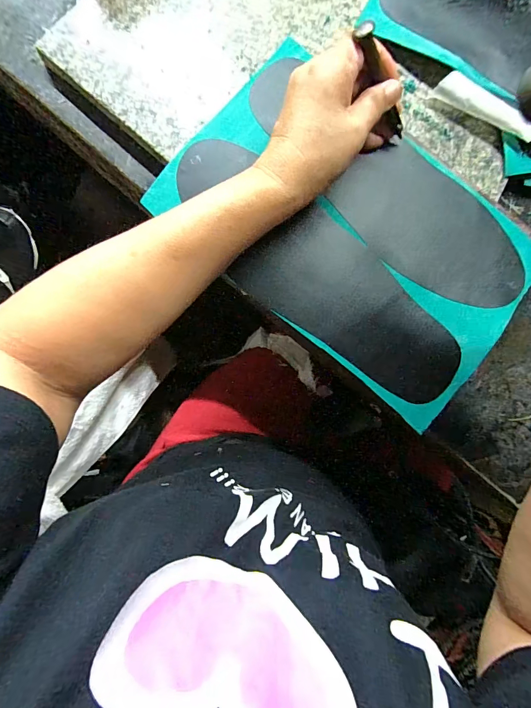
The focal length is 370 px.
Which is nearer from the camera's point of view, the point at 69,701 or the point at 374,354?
the point at 69,701

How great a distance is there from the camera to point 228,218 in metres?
0.25

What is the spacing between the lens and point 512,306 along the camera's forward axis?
30.7cm

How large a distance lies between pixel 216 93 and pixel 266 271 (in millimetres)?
174

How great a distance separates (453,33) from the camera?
0.34 metres

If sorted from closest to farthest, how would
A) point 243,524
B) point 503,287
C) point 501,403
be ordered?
point 243,524
point 503,287
point 501,403

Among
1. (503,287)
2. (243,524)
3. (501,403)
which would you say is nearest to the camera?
(243,524)

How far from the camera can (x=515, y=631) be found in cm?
26.3

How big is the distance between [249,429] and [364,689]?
31.3 centimetres

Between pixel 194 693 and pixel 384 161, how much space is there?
36.7 cm

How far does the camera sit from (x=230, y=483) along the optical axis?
30.3cm

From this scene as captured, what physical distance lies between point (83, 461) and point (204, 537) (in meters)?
0.28

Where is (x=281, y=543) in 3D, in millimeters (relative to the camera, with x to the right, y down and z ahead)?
(12, 138, 268)

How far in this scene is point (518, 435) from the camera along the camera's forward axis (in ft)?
1.13

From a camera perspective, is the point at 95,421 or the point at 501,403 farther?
the point at 95,421

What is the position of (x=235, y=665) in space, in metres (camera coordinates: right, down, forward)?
(-0.013, 0.138, 0.163)

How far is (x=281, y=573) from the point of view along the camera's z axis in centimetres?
23.1

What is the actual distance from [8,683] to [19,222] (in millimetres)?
464

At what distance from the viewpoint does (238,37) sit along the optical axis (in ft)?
1.10

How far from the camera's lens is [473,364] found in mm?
300

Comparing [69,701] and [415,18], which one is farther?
[415,18]

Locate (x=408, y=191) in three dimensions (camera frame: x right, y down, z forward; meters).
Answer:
(0.122, -0.139, 0.314)

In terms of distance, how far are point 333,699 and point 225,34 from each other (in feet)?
1.57
